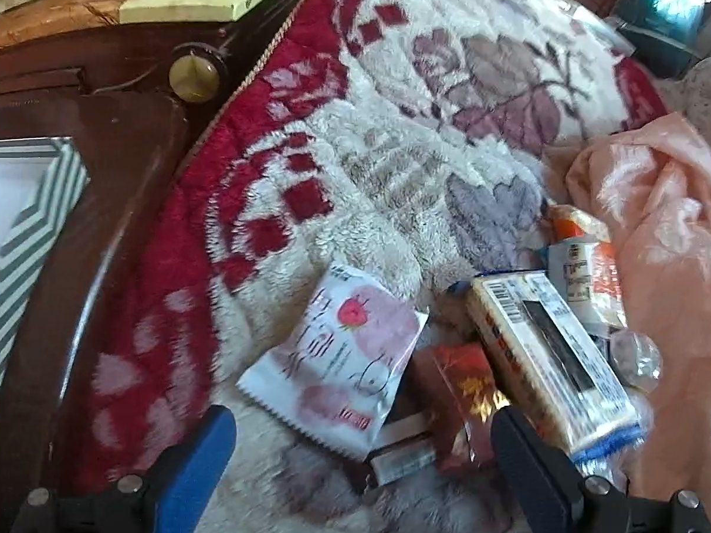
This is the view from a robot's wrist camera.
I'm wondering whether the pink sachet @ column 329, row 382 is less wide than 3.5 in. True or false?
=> True
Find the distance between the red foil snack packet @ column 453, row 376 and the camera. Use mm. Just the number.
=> 149
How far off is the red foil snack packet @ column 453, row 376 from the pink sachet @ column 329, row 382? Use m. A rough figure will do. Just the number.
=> 0.05
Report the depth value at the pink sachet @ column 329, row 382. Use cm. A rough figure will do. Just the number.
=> 15
